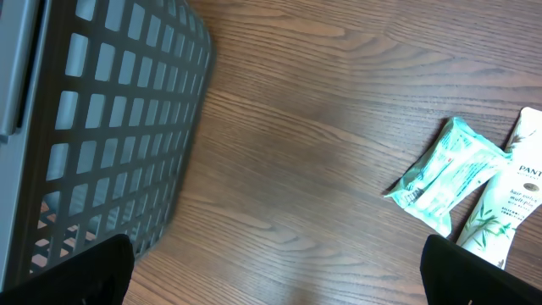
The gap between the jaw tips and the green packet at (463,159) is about three hundred seven millimetres.
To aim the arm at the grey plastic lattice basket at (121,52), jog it one hundred thirteen millimetres left and fifty millimetres up.
